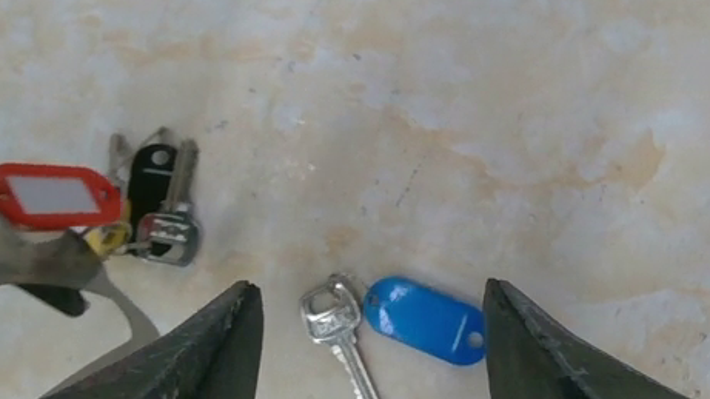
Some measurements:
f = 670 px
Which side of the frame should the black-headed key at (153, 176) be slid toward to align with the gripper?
right
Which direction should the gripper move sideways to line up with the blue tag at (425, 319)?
right
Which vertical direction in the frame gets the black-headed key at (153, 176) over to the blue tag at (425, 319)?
down
